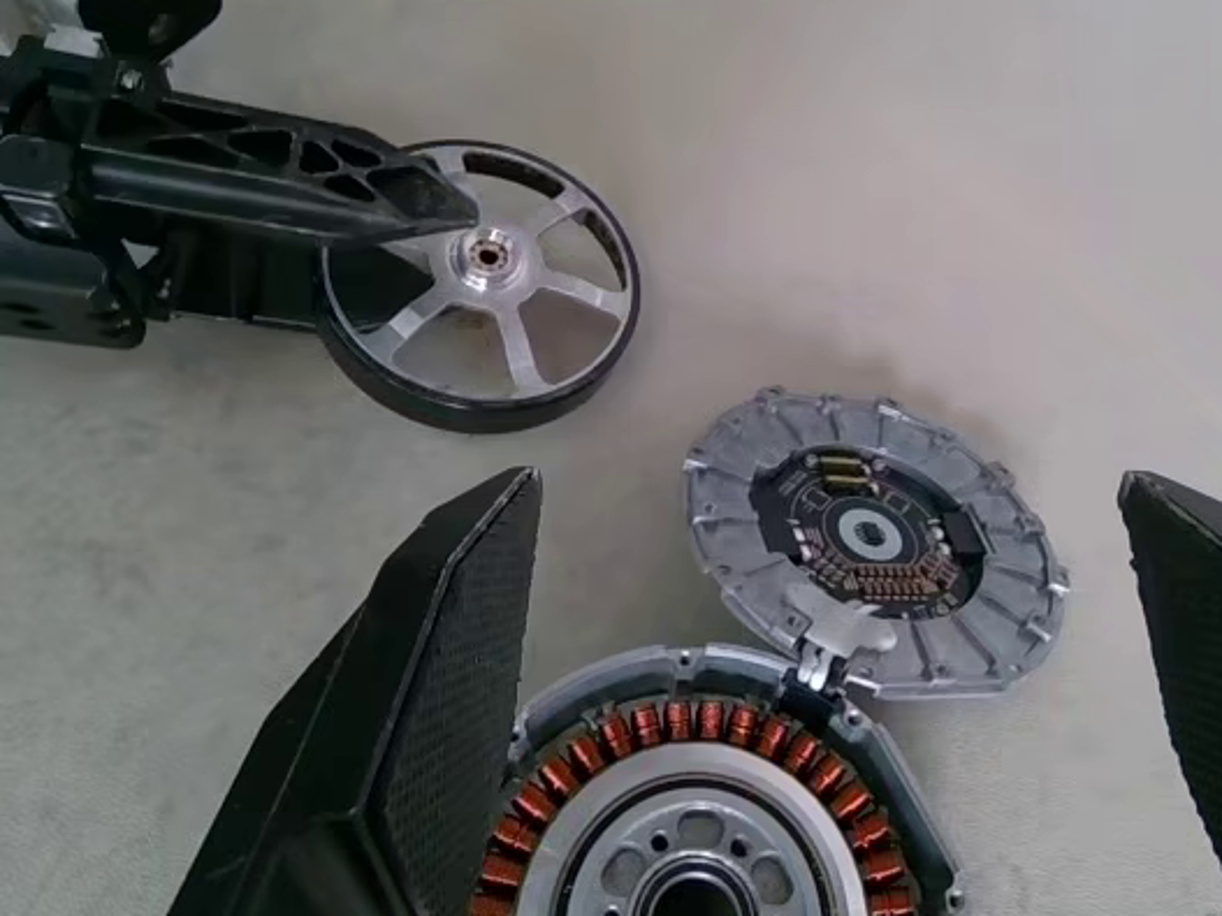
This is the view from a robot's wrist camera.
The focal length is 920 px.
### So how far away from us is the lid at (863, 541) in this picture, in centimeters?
20.7

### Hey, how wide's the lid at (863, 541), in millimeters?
88

